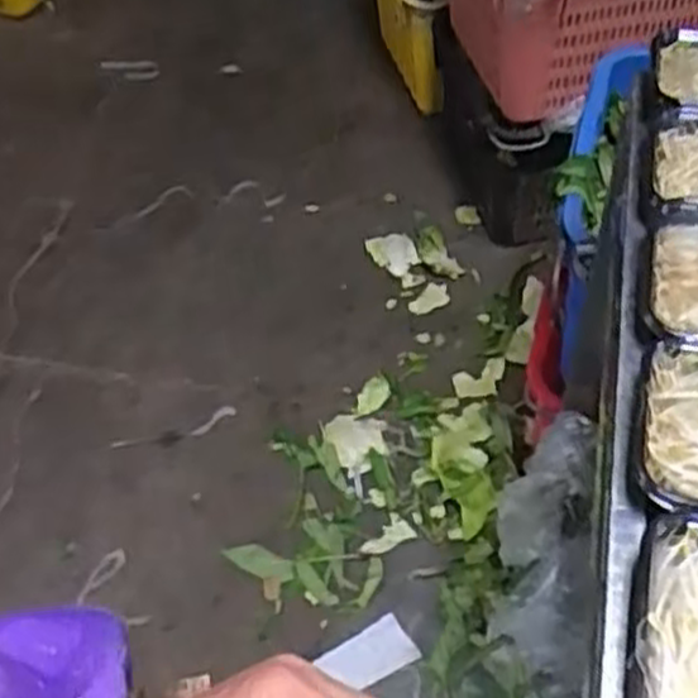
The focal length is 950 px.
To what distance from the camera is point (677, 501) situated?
521 mm

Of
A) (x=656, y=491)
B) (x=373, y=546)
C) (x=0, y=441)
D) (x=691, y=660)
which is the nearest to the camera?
(x=691, y=660)

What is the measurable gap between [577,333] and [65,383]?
97.7cm

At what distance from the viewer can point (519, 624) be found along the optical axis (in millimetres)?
941

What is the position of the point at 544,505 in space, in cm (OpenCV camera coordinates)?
(21.6, 17.2, 105.4)

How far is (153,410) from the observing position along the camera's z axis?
63.58 inches

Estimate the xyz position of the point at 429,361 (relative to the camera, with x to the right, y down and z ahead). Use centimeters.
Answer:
(14.3, 2.1, 168.9)

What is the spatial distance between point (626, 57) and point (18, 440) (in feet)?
3.822

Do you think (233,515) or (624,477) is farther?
(233,515)

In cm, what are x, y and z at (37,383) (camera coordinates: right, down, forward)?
(-55.7, 6.1, 170.3)

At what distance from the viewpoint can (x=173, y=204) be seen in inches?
78.75

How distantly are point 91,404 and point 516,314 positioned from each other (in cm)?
76.1

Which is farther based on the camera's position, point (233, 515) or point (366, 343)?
point (366, 343)

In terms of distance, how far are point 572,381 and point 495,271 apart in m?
0.692

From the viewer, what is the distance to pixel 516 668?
2.975 feet

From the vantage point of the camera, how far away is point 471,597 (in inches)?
55.08

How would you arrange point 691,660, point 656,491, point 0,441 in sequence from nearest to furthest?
point 691,660 < point 656,491 < point 0,441

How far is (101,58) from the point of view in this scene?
2474mm

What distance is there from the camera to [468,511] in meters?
1.470

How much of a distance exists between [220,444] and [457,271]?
576 millimetres

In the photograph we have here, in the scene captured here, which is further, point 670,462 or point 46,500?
point 46,500

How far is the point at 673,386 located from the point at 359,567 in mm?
950

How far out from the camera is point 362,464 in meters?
1.525
